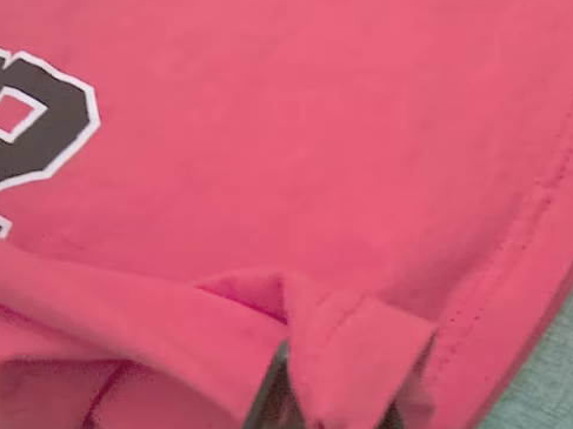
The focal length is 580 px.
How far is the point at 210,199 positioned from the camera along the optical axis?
0.16 m

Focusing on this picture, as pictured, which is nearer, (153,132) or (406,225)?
(406,225)

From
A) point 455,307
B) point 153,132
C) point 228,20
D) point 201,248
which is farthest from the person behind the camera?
point 228,20

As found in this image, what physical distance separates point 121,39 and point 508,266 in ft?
0.47

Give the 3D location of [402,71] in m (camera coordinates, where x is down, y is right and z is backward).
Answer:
(-0.041, 0.034, -0.174)

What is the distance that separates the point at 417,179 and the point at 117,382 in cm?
9.0

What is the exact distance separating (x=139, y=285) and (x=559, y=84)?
12.2cm

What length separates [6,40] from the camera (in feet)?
0.69

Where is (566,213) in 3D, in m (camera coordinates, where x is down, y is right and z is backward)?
(0.000, 0.067, -0.137)

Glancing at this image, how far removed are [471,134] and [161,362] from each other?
99 mm

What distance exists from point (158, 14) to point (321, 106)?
0.234 ft

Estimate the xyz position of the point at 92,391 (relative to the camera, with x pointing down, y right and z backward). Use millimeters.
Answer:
(42, -46, -134)

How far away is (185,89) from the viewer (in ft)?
0.60

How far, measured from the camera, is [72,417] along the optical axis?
133mm

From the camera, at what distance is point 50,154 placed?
177 millimetres

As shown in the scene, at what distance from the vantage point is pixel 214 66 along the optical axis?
0.613 ft

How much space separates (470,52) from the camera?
17.4 centimetres

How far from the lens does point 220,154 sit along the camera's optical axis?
167mm

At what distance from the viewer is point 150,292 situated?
0.443 feet

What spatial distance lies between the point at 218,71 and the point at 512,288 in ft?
0.36

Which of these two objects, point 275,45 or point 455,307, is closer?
point 455,307

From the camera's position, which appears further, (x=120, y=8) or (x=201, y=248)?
(x=120, y=8)

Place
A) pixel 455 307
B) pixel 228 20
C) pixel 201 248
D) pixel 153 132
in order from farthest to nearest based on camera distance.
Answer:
1. pixel 228 20
2. pixel 153 132
3. pixel 201 248
4. pixel 455 307
